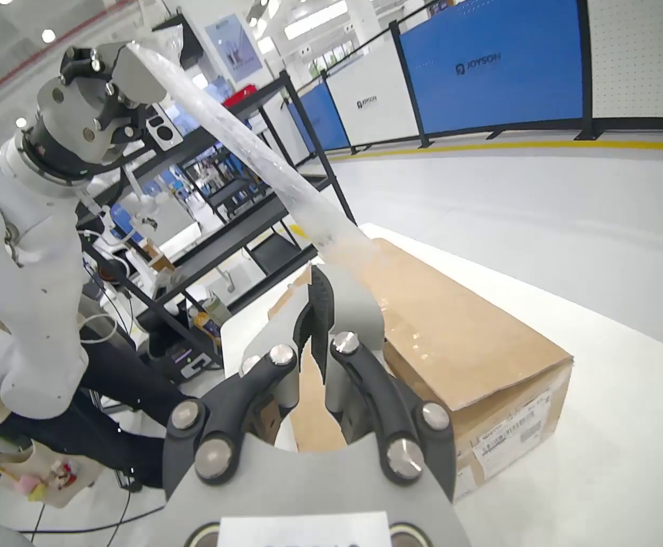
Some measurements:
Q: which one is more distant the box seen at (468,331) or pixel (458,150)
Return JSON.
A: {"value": "pixel (458,150)"}
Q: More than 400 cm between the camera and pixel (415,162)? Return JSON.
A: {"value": false}
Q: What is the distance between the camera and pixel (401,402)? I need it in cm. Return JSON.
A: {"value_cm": 7}
